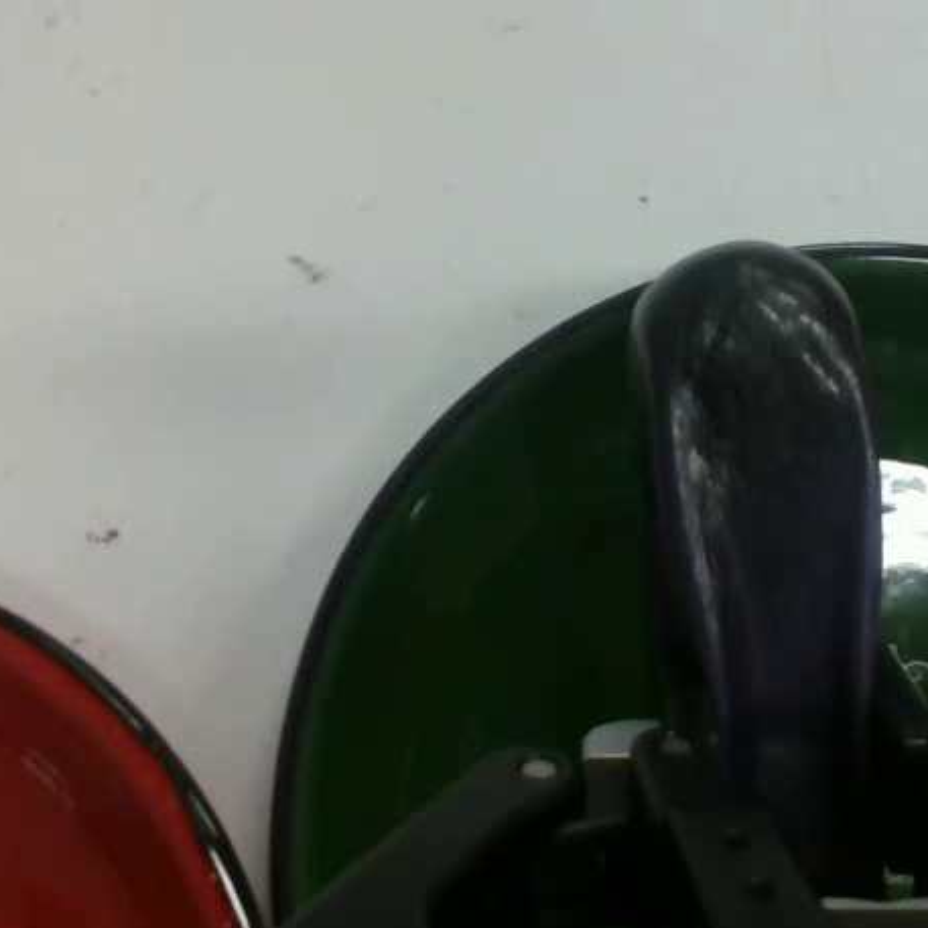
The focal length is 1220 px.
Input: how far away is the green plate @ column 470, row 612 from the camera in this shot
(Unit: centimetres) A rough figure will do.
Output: Estimated at 25 centimetres.
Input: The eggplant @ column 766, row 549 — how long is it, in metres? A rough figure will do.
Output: 0.08 metres, roughly.
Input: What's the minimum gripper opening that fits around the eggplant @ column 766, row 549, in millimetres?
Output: Approximately 28 millimetres.
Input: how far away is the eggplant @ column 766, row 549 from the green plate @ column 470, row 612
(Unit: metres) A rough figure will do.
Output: About 0.11 metres, straight-line.
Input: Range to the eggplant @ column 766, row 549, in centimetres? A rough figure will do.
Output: 16 centimetres or so.
